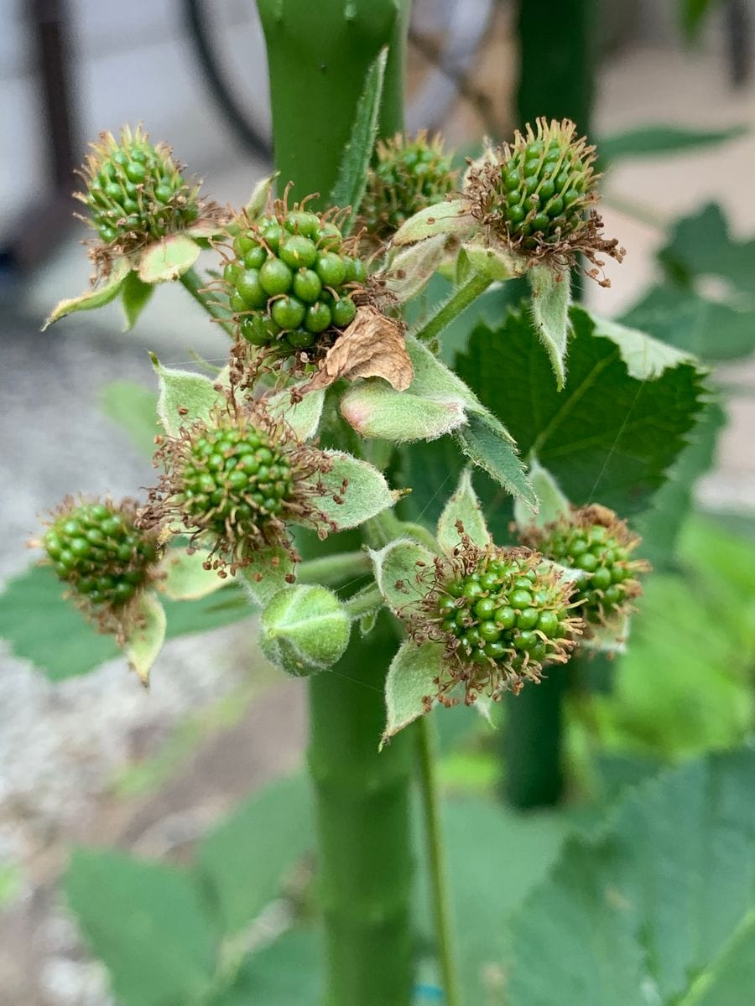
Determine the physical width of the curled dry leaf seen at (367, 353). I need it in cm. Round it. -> Around 1 centimetre
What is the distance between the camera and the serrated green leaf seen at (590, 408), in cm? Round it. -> Around 19 centimetres
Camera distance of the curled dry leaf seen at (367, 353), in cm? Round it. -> Around 16 centimetres
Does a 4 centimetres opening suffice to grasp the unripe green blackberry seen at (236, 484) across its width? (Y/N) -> Y
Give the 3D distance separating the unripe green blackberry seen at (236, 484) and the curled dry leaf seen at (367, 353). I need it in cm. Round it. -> Around 2 centimetres
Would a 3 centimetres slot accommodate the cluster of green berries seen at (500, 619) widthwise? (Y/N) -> Y
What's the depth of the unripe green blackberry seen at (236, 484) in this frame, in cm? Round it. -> Around 16 centimetres
